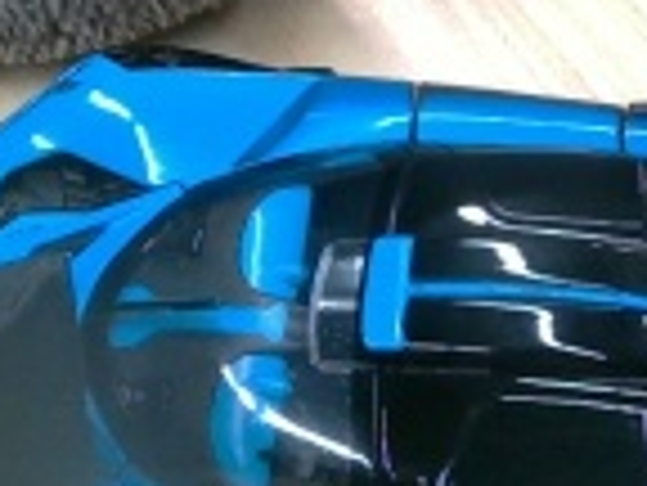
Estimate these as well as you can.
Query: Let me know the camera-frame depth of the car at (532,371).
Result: 9 centimetres
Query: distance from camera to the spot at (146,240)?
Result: 11 centimetres
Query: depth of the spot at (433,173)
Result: 10 centimetres
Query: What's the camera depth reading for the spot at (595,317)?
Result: 9 centimetres
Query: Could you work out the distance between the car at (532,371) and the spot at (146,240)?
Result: 4 centimetres
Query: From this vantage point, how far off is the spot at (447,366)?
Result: 9 centimetres
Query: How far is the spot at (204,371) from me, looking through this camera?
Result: 10 centimetres
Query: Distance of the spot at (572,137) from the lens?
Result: 10 centimetres
